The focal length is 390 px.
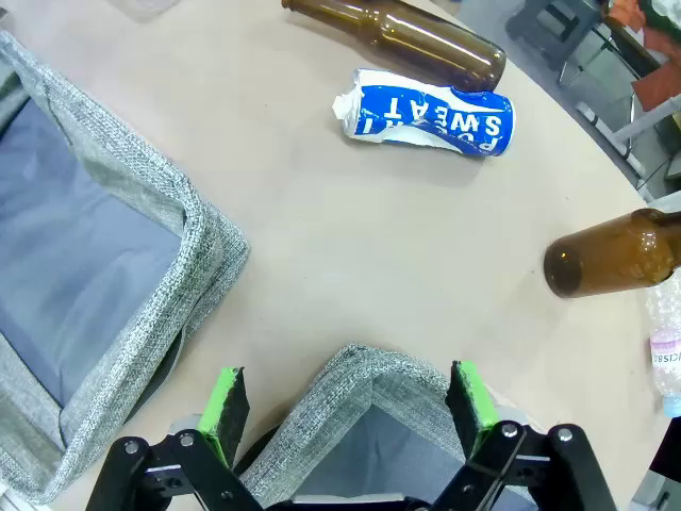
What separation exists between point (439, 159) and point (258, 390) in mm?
226

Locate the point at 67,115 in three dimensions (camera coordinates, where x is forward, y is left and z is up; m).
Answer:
(0.157, 0.145, 0.078)

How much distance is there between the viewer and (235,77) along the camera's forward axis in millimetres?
283

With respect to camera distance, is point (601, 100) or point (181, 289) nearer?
point (181, 289)

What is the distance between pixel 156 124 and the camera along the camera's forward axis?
268mm

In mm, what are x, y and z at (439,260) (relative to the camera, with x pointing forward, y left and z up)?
(285, -75, 2)

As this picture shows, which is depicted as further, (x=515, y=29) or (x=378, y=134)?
(x=515, y=29)

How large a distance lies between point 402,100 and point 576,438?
228mm

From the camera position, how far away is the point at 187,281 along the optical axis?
16.5 centimetres

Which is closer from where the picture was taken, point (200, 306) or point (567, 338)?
point (200, 306)

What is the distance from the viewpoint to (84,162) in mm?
198

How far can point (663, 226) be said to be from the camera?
0.617 ft

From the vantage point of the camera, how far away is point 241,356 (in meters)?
0.253

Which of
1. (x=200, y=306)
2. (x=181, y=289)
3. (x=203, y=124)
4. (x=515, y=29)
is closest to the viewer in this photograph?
(x=181, y=289)

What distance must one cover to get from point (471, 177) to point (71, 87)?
0.291 meters

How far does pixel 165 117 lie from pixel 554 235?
34.5cm

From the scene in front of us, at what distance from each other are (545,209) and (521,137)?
0.070m

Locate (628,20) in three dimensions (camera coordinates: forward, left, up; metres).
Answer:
(1.000, -1.162, 0.977)

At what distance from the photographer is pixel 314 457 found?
0.241 m

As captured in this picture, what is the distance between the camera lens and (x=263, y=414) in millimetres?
249

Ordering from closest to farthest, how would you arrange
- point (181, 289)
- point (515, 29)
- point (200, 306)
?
point (181, 289)
point (200, 306)
point (515, 29)

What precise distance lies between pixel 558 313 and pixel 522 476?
0.819ft

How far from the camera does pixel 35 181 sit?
9.41 inches
